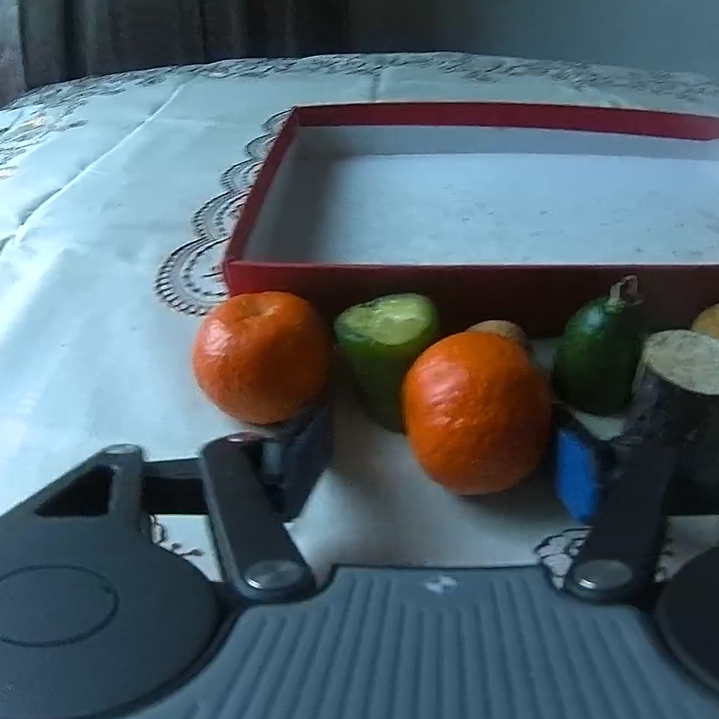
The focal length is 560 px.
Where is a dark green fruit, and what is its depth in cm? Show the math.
Position in the image: (599, 348)
Opposite edges: (584, 411), (614, 286)
Size in the image = √((614 − 584)² + (411 − 286)²) = 129 px
True size ≈ 4.1 cm
Depth = focal length × true size ÷ size in the image = 560 × 4.1 ÷ 129 = 17.8 cm
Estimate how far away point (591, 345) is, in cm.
16.6
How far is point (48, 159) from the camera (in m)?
0.352
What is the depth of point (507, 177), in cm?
32.2
